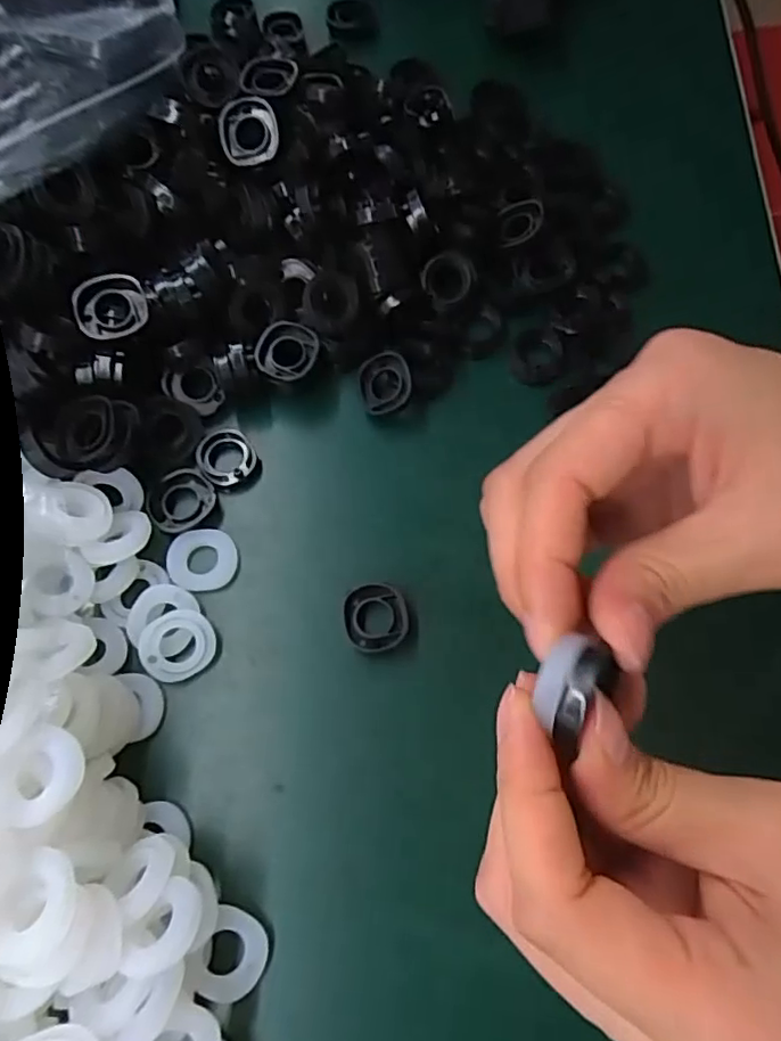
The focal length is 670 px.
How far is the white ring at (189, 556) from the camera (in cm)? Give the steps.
Opposite edges: (165, 560), (239, 560)
Real size ≈ 2.9 cm
Apparent size = 239 − 165 = 74 px
Distance = focal length × real size ÷ apparent size = 670 × 2.9 ÷ 74 = 26.3 cm
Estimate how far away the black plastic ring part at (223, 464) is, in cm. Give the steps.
Opposite edges: (209, 432), (243, 487)
Real size ≈ 2.7 cm
Apparent size = √((243 − 209)² + (487 − 432)²) = 65 px
Distance = focal length × real size ÷ apparent size = 670 × 2.7 ÷ 65 = 27.8 cm
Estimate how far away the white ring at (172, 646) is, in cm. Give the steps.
Opposite edges: (136, 646), (217, 646)
Real size ≈ 3.0 cm
Apparent size = 217 − 136 = 81 px
Distance = focal length × real size ÷ apparent size = 670 × 3.0 ÷ 81 = 24.8 cm
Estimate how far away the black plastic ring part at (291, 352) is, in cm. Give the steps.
Opposite edges: (253, 351), (320, 351)
Real size ≈ 2.8 cm
Apparent size = 320 − 253 = 67 px
Distance = focal length × real size ÷ apparent size = 670 × 2.8 ÷ 67 = 28.0 cm
